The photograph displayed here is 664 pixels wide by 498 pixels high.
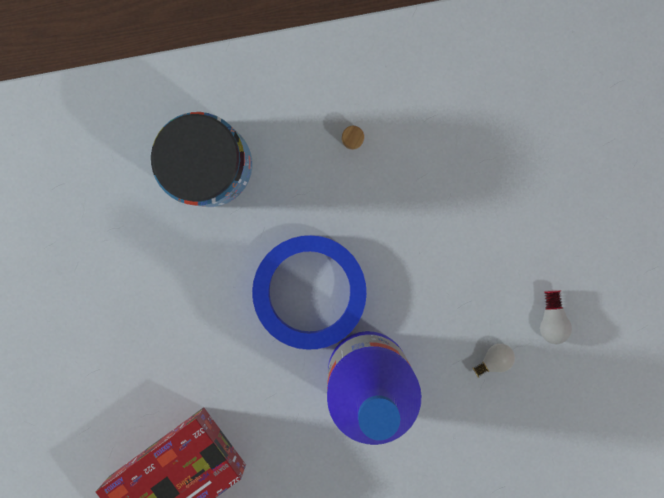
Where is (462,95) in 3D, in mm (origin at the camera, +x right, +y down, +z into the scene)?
(123, -144, 1229)

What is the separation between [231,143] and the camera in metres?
1.10

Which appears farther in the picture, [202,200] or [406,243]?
[406,243]

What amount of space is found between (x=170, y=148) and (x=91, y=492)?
0.36 meters

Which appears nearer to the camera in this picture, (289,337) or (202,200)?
(202,200)

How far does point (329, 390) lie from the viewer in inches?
41.10

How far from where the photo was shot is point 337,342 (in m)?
1.21

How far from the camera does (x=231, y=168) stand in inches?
43.15

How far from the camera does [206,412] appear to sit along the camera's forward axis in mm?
1224

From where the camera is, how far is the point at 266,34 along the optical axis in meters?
1.23

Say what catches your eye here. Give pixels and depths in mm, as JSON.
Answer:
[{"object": "bulb", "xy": [554, 319], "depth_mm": 1207}]

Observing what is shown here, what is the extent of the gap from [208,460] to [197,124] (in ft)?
0.98

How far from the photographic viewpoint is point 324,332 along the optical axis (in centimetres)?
120.9

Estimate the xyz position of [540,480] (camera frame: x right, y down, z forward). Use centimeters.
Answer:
(19.8, 22.0, 123.6)

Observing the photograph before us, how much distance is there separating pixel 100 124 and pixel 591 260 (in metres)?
0.48

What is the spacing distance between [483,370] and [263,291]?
218 mm

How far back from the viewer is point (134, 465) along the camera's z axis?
116.2cm
